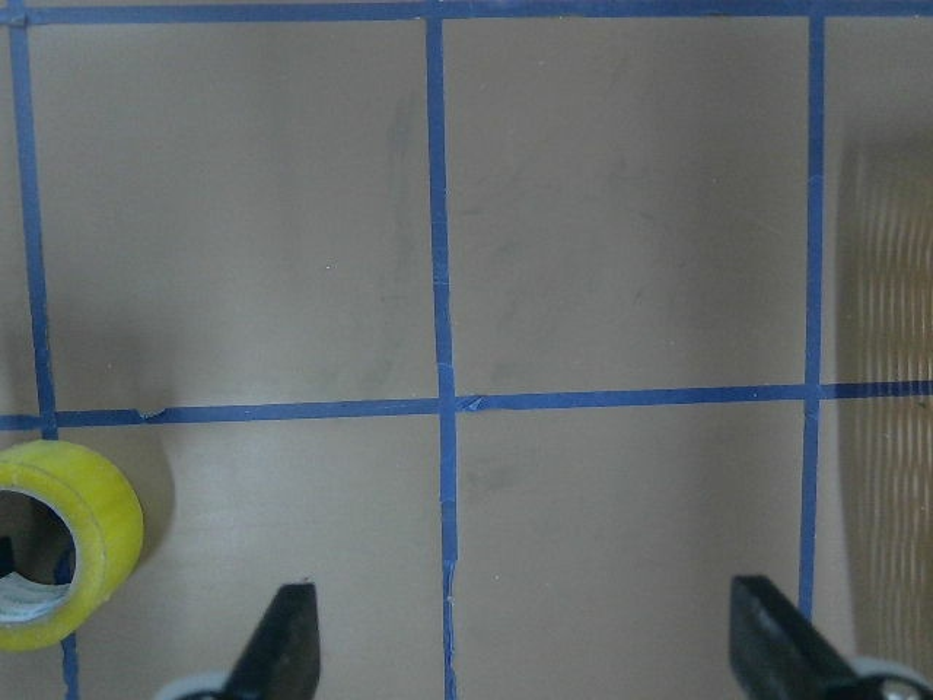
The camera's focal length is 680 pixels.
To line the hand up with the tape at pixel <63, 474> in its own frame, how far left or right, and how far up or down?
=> Left by 0.241m, down by 0.037m
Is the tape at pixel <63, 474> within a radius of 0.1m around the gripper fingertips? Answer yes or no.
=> No
